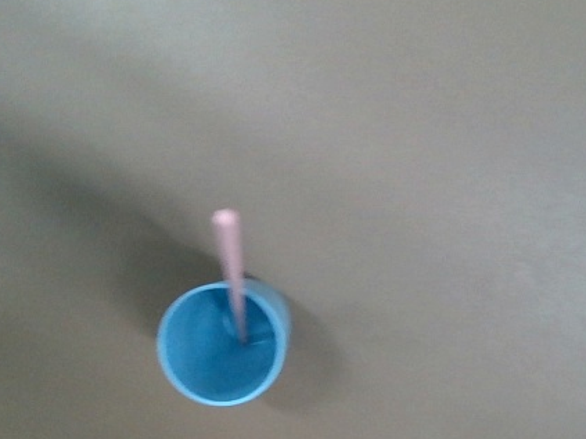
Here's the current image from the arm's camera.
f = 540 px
Query: How wide should I open the fingers to get around the blue cup? No need to be exact. Write numbers in words.
Result: eight centimetres
